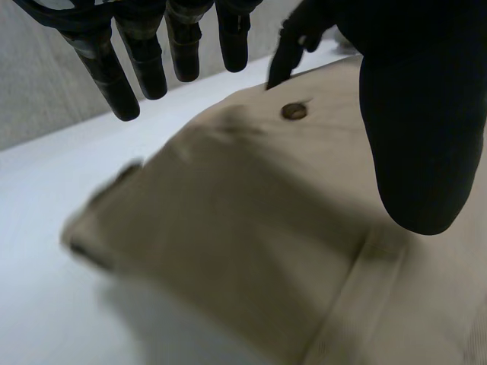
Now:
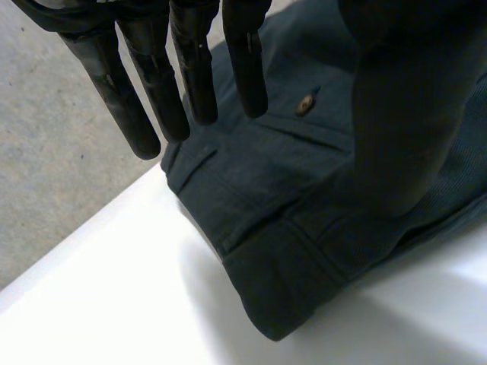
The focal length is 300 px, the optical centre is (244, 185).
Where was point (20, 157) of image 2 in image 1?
out of view
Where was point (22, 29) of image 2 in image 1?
out of view
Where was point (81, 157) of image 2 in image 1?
out of view
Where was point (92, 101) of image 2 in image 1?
out of view
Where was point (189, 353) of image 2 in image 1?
out of view
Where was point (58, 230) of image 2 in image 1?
out of view
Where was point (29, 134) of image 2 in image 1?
out of view
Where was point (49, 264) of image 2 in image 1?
out of view
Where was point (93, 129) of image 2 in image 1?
out of view
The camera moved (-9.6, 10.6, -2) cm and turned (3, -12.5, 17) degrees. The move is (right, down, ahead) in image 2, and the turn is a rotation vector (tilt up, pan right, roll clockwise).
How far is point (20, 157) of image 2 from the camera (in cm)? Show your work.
In image 1: out of view, so can't triangulate
Depth by eye ≈ 52.3 cm
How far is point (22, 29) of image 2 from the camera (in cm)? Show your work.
In image 1: out of view, so can't triangulate
Depth by eye ≈ 50.2 cm
